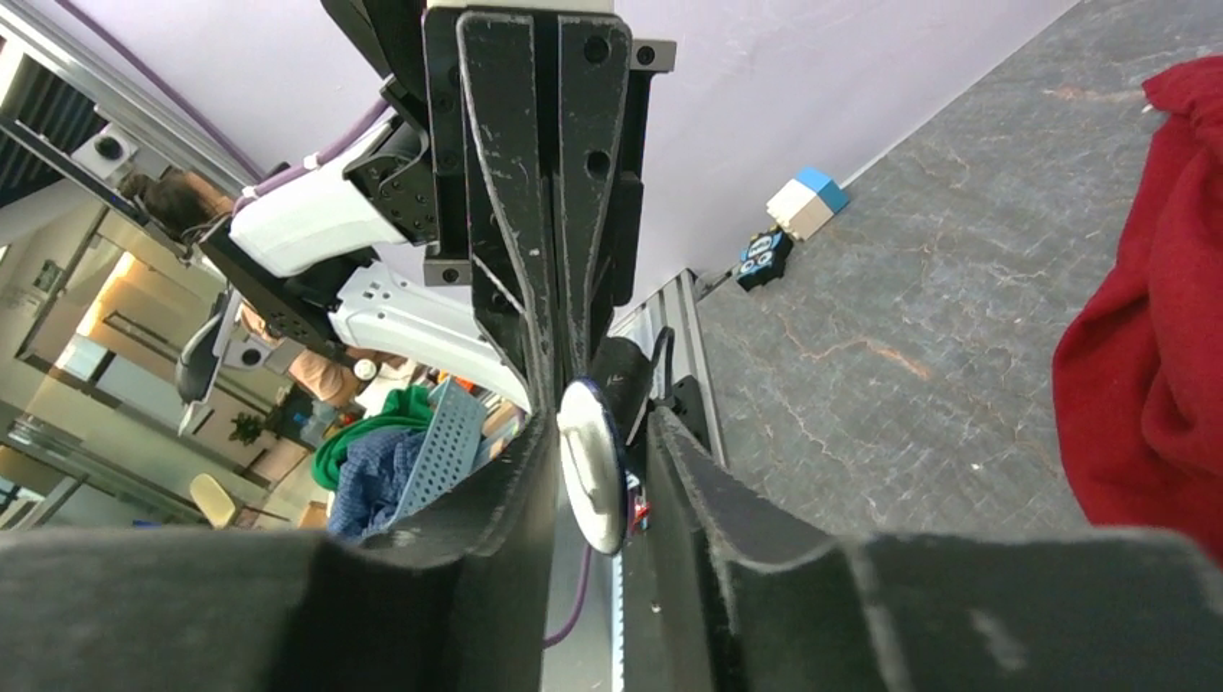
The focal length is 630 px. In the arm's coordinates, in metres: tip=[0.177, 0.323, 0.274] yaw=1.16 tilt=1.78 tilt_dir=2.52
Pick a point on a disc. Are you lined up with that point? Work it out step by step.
Disc: pixel (592, 457)
Spot straight below the gripper: (601, 418)
Error right in the picture: about -0.003 m
Error up in the picture: about -0.010 m
Picture right, in the arm's axes = (cos(yaw), sin(yaw)) = (cos(1.16), sin(1.16)) = (0.399, 0.917)
Picture up, in the arm's axes = (-sin(yaw), cos(yaw)) = (-0.917, 0.399)
Move = error right * picture right + error up * picture up = -0.003 * (0.399, 0.917) + (-0.010) * (-0.917, 0.399) = (0.008, -0.007) m
New position = tip + move = (0.177, 0.323) + (0.008, -0.007) = (0.185, 0.316) m
Length of the move = sqrt(0.008^2 + (-0.007)^2) = 0.011 m
Lined up (within 0.02 m)? 0.011 < 0.02, so yes
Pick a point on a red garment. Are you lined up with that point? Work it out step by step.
Red garment: pixel (1140, 349)
Spot straight below the gripper: (601, 418)
Error right in the picture: about 0.142 m
Error up in the picture: about 0.139 m
Picture right, in the arm's axes = (cos(yaw), sin(yaw)) = (cos(1.16), sin(1.16)) = (0.399, 0.917)
Picture up, in the arm's axes = (-sin(yaw), cos(yaw)) = (-0.917, 0.399)
Move = error right * picture right + error up * picture up = 0.142 * (0.399, 0.917) + 0.139 * (-0.917, 0.399) = (-0.071, 0.186) m
New position = tip + move = (0.177, 0.323) + (-0.071, 0.186) = (0.106, 0.509) m
Length of the move = sqrt((-0.071)^2 + 0.186^2) = 0.199 m
Lined up (within 0.02 m)? 0.199 >= 0.02, so no
